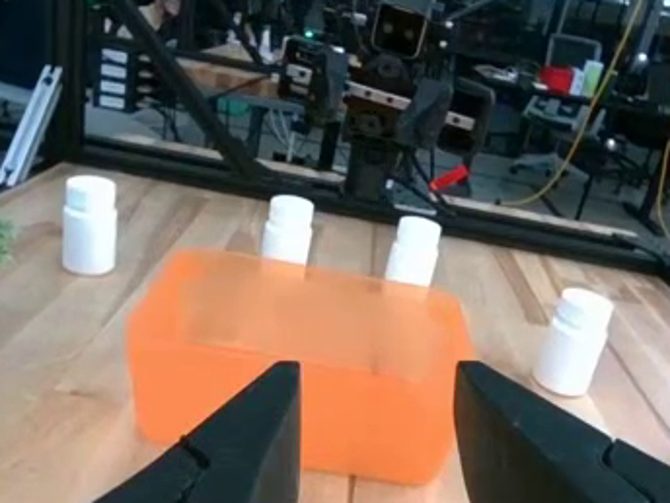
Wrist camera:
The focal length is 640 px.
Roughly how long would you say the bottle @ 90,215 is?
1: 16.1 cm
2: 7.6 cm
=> 2: 7.6 cm
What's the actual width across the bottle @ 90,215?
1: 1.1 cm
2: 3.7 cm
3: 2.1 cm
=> 2: 3.7 cm
